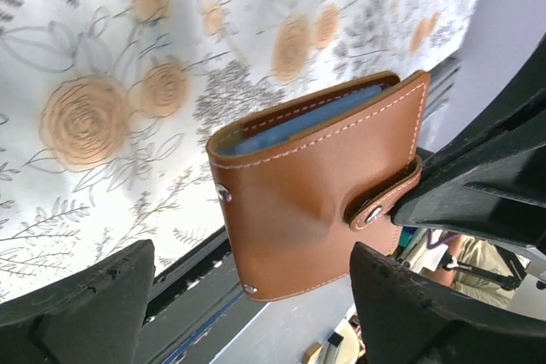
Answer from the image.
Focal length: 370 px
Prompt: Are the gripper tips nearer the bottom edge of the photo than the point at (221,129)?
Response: Yes

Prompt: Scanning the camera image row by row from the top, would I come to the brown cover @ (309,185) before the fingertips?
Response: Yes

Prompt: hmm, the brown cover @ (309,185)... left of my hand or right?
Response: Right

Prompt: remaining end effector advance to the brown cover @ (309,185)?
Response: Roughly 0.7 centimetres

